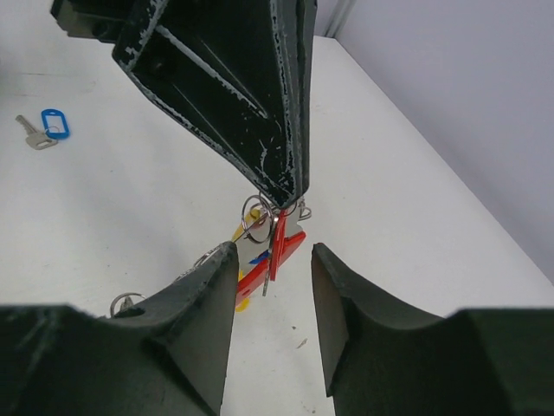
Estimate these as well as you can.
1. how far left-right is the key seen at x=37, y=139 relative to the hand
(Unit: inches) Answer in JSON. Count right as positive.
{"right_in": -9.8}
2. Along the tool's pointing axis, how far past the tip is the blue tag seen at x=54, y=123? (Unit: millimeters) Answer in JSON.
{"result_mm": 225}
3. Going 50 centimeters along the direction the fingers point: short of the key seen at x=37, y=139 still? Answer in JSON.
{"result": false}
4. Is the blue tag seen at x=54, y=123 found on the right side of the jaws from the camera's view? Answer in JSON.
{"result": false}
